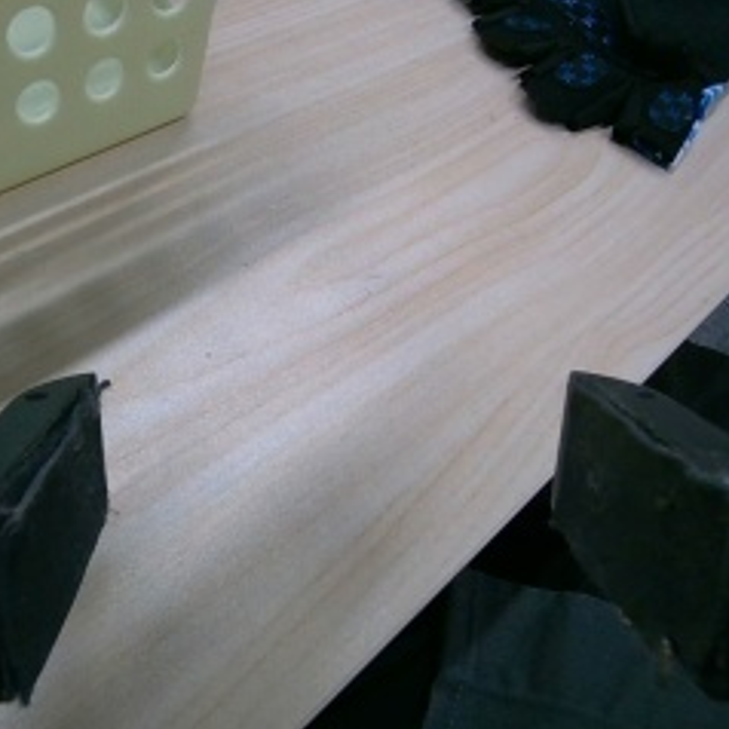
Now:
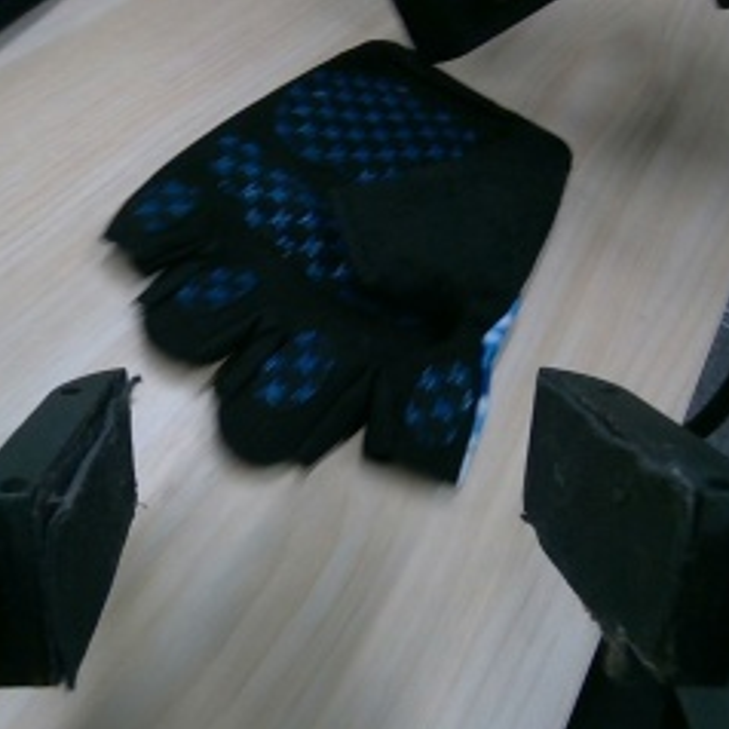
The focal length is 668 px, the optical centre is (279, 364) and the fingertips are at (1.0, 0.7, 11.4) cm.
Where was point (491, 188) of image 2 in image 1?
[717, 11]
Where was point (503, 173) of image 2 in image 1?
out of view
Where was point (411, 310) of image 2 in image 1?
[656, 62]
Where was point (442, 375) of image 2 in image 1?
[675, 97]
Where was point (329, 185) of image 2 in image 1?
out of view
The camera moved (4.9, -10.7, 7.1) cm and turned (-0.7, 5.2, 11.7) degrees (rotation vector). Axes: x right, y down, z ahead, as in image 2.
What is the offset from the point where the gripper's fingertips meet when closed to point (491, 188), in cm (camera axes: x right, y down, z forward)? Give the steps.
In image 1: (717, 11)
Lens distortion: small
Without the rotation = (717, 11) rotated by (0.7, -5.2, -11.7) degrees = (562, -55)
Shift in y = -55 - 188 = -243 px
Pixels from centre = -55 - 364 = -419 px
Depth = (focal length × move down - pixels from centre × move ahead) / shift = (668 × (-10.7) - (-419) × 7.1) / (-243) = (-7147.6 - (-2974.9)) / (-243) = -4172.7 / (-243) = 17.2 cm
Right of the camera = (x - centre x) × depth / focal length = (491 - 279) × 17.2 / 668 = 5.5 cm
Down from the camera = (y - centre y) × depth / focal length = (188 - 364) × 17.2 / 668 = -4.5 cm
Offset = (right, down, depth) - fingertips = (5.5, -4.5, 17.2) - (1.0, 0.7, 11.4) = (4.5, -5.2, 5.8) cm
Is that point where the fingertips would close? no
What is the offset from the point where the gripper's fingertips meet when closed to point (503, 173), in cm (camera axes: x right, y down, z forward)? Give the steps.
In image 1: out of view, so can't triangulate
Estimated depth ≈ 17.2 cm
Right of the camera = (x - centre x) × depth / focal length = (503 - 279) × 17.2 / 668 = 5.8 cm
Down from the camera = (y - centre y) × depth / focal length = (173 - 364) × 17.2 / 668 = -4.9 cm
Offset = (right, down, depth) - fingertips = (5.8, -4.9, 17.2) - (1.0, 0.7, 11.4) = (4.8, -5.6, 5.8) cm
Is that point where the fingertips would close? no
